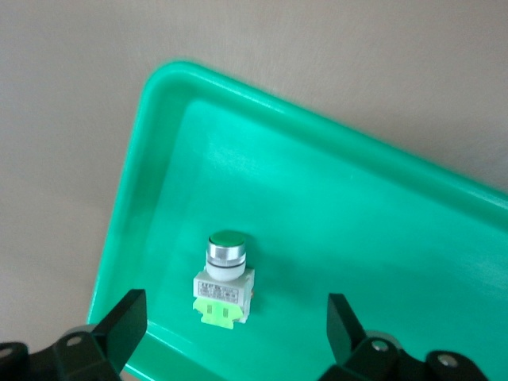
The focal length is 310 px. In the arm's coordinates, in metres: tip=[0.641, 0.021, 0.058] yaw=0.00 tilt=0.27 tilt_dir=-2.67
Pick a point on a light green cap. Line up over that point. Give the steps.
Light green cap: pixel (224, 275)
Where the gripper would land: (263, 260)
Offset right in the image ≈ -0.021 m
Offset up in the image ≈ -0.001 m
Image right, in the arm's axes = (cos(yaw), sin(yaw)) = (cos(0.00), sin(0.00)) = (1.000, 0.000)
Image up, in the arm's axes = (-sin(yaw), cos(yaw)) = (0.000, 1.000)
Move = offset right × image right + offset up × image up = -0.021 × (1.000, 0.000) + (-0.001) × (0.000, 1.000) = (-0.021, -0.001) m
Goal = tip + move = (0.641, 0.021) + (-0.021, -0.001) = (0.620, 0.020) m
Distance to move = √((-0.021)² + (-0.001)²) = 0.021 m
Lined up to begin with (within 0.02 m)? 0.021 ≥ 0.02, so no
